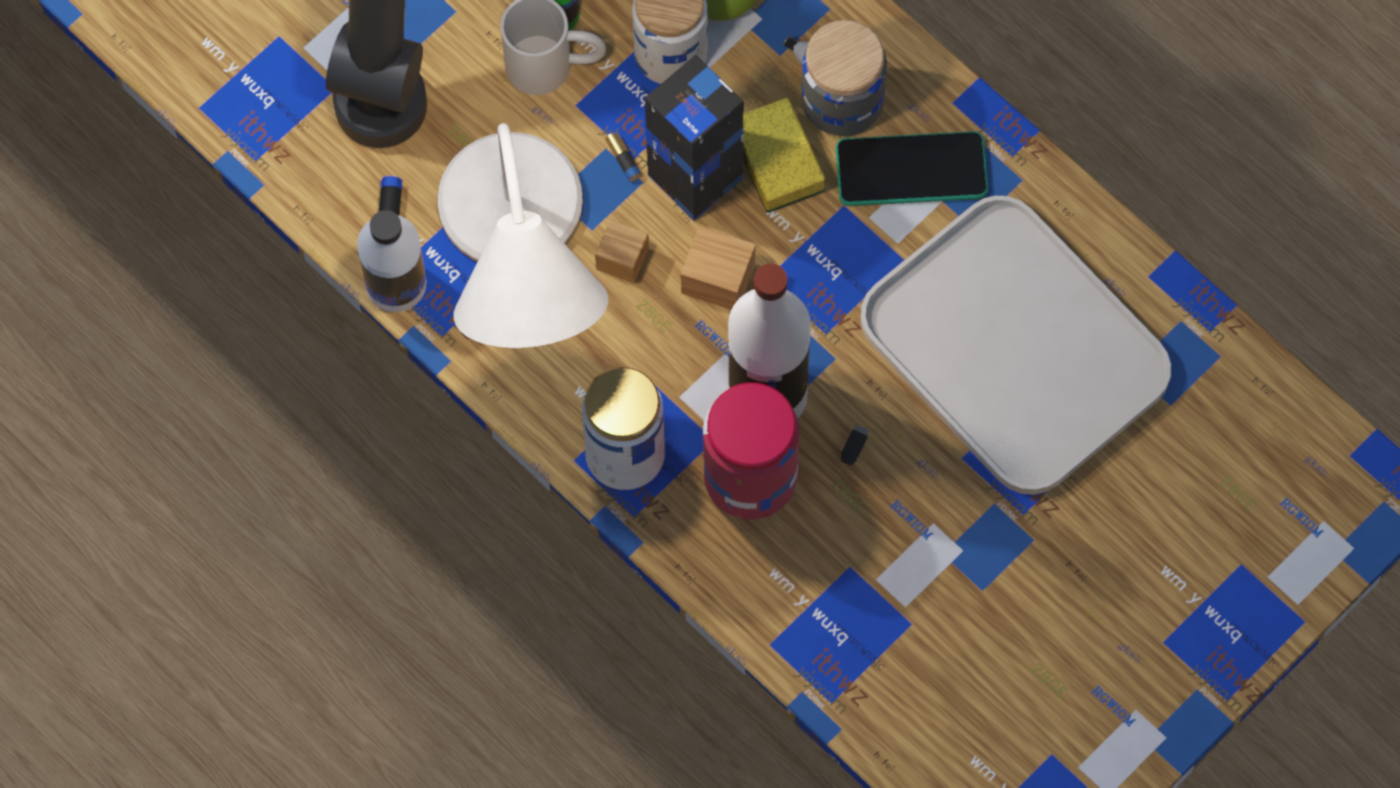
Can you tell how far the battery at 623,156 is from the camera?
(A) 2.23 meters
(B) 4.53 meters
B
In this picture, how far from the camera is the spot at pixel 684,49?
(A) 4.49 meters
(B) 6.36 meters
A
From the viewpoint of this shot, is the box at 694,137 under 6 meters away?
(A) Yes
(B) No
A
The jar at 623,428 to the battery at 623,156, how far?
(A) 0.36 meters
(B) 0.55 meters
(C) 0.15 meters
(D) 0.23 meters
A
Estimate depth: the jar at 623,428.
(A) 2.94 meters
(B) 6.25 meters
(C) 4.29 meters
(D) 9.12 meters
C
